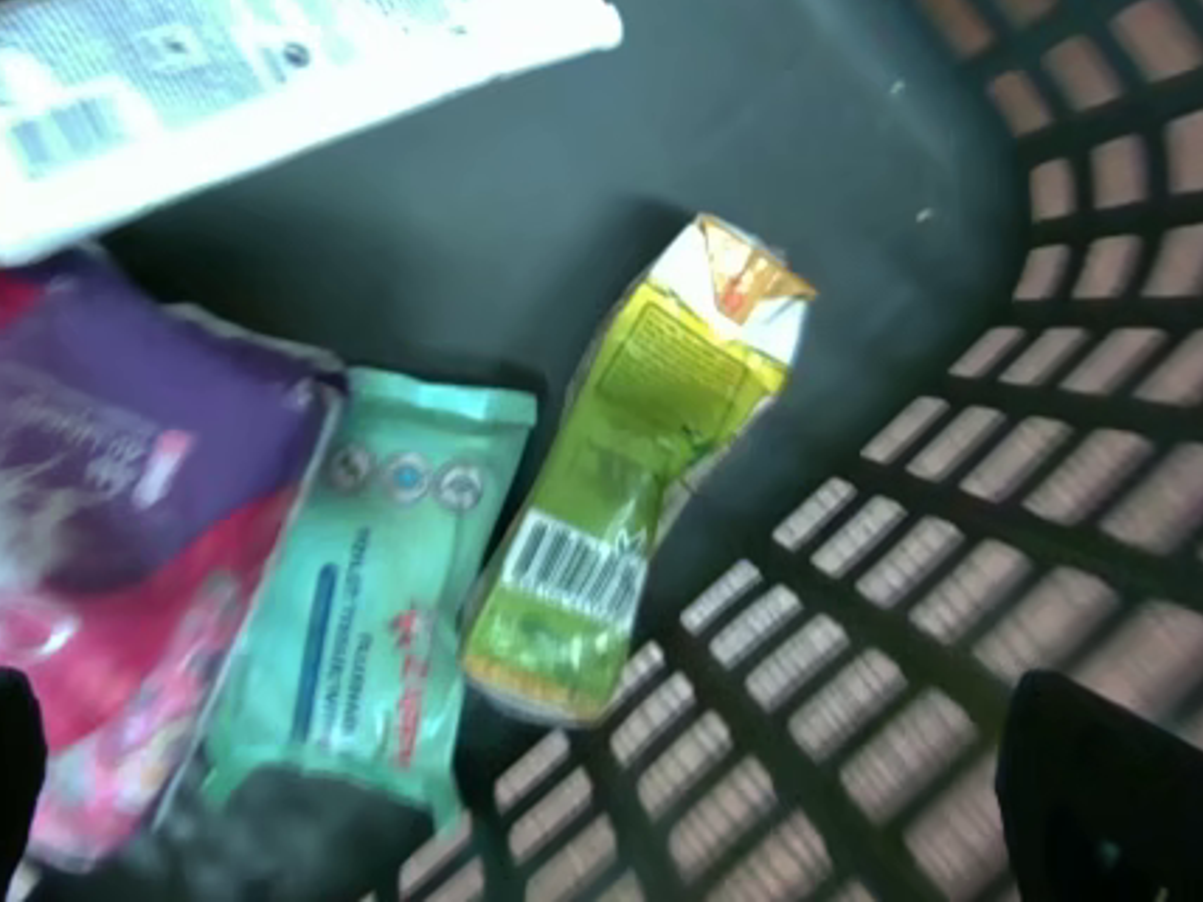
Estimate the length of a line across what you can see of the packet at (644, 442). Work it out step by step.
Physical span ≈ 13.5 cm
Edges: (503, 704), (755, 240)
Span in the image = sqrt((755 - 503)^2 + (704 - 240)^2) = 528 px
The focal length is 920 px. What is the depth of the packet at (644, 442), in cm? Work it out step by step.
Distance = focal length * physical span / span in the image = 920 * 13.5 / 528 = 23.5 cm
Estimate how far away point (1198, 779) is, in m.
0.07
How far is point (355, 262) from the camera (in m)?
0.28
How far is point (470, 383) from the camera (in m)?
0.28
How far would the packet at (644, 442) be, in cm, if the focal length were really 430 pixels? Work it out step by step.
Distance = focal length * physical span / span in the image = 430 * 13.5 / 528 = 11.0 cm
